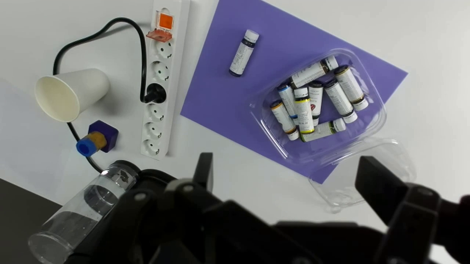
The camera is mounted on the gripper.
Could you tell me whether the white cup would fit into a gap 5in wide?

Yes

Depth comparison between the white table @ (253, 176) and the power strip: which is farther?

The white table

I'd like to know which is nearer the camera: the plastic box or the white cup.

The white cup

The purple mat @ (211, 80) — depth in inches? A rough figure will do.

20in

